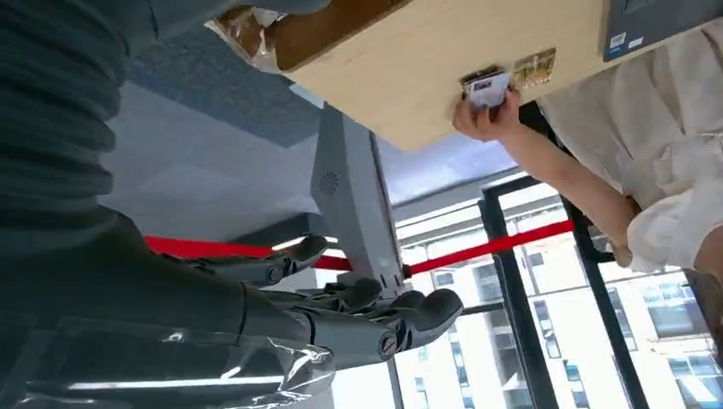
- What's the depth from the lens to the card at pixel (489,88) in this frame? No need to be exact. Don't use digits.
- fifty-four centimetres
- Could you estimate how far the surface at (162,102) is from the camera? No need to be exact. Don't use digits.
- one hundred sixty-six centimetres
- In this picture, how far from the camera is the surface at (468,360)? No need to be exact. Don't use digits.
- three hundred sixty-five centimetres
